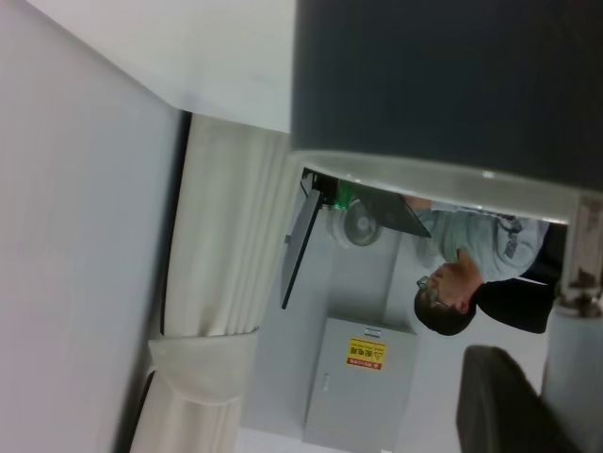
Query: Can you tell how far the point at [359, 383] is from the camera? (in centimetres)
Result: 353.6 cm
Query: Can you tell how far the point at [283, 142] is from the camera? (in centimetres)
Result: 89.5 cm
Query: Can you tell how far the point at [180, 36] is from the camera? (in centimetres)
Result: 38.2 cm
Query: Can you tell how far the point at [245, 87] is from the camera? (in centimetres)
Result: 52.8 cm
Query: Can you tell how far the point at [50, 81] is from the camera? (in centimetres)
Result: 46.1 cm
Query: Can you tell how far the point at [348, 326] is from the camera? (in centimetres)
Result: 353.4 cm
